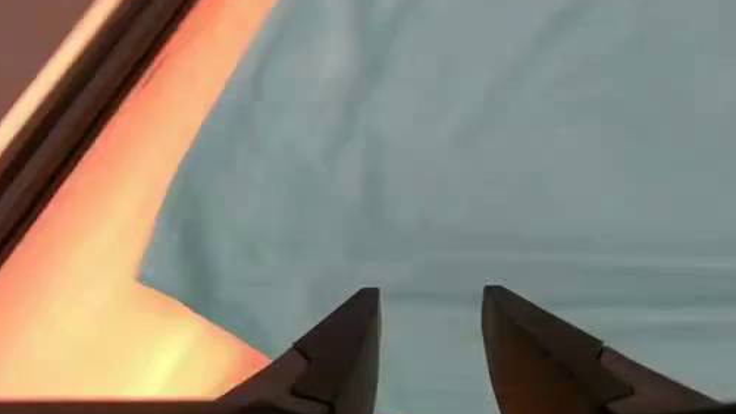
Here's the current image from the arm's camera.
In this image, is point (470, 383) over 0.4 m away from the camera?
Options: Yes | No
No
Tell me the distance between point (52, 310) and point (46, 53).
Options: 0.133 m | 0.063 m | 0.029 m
0.133 m
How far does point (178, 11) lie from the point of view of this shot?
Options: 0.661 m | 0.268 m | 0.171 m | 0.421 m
0.268 m
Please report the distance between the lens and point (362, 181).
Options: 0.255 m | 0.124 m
0.255 m
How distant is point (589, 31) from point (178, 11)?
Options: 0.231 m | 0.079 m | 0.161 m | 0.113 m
0.231 m
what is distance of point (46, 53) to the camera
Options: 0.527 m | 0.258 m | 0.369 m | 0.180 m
0.258 m
